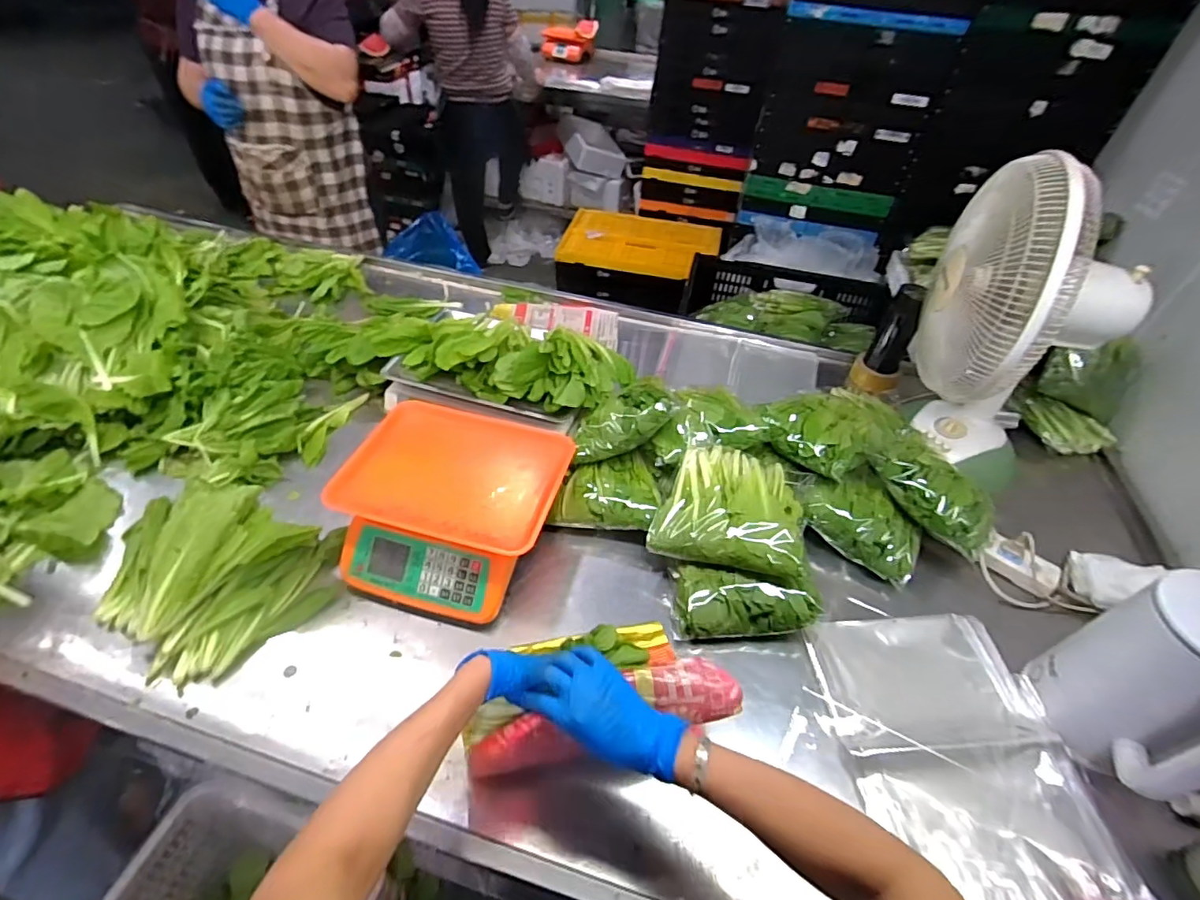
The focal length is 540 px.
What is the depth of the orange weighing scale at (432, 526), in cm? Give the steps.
Edge pixels: (335, 472), (537, 538)
Physical size: about 31.3 cm
Size in the image = sqrt((537 - 335)^2 + (538 - 472)^2) = 213 px
Distance = focal length * physical size / size in the image = 540 * 31.3 / 213 = 79.4 cm
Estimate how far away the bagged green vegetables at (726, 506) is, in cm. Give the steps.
Edge pixels: (647, 530), (804, 530)
Physical size: about 22.4 cm
Size in the image = 804 - 647 = 157 px
Distance = focal length * physical size / size in the image = 540 * 22.4 / 157 = 77.0 cm
